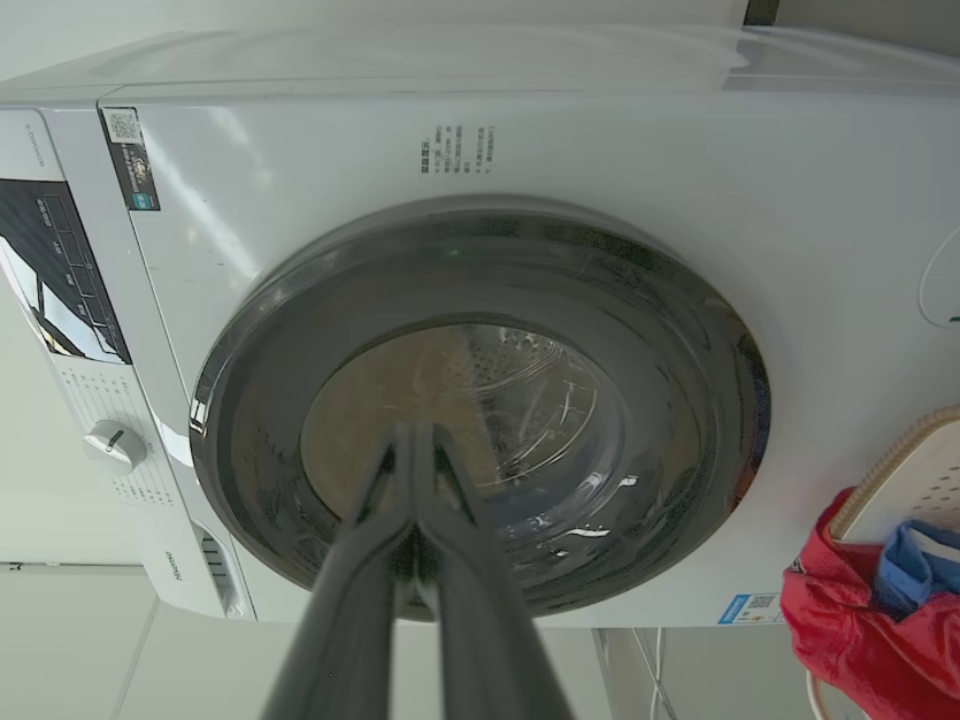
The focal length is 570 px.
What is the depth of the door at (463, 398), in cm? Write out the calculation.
Real size ≈ 43.6 cm
Opposite edges: (204, 369), (758, 433)
Size in the image = √((758 − 204)² + (433 − 369)²) = 558 px
Distance from the camera = focal length × real size ÷ size in the image = 570 × 43.6 ÷ 558 = 44.5 cm
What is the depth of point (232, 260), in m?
0.416
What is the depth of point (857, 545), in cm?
49.8
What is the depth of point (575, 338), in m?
0.425
